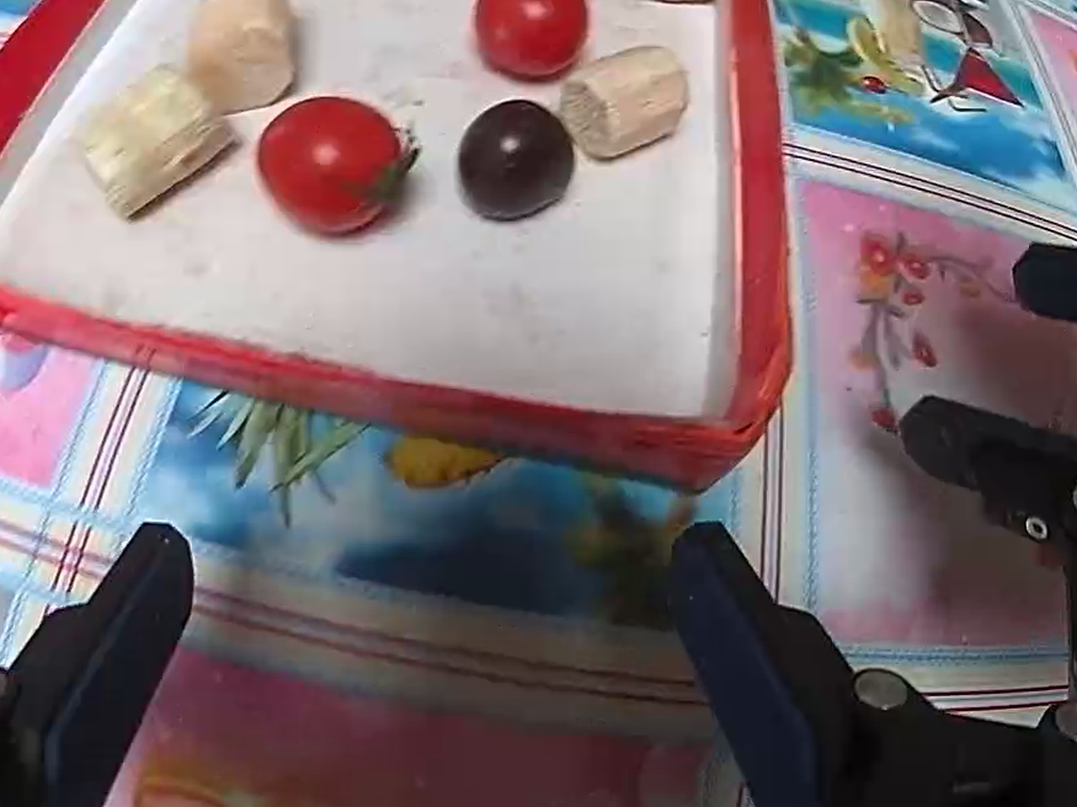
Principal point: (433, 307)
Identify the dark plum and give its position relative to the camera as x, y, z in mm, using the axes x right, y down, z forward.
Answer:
(19, -37, 160)
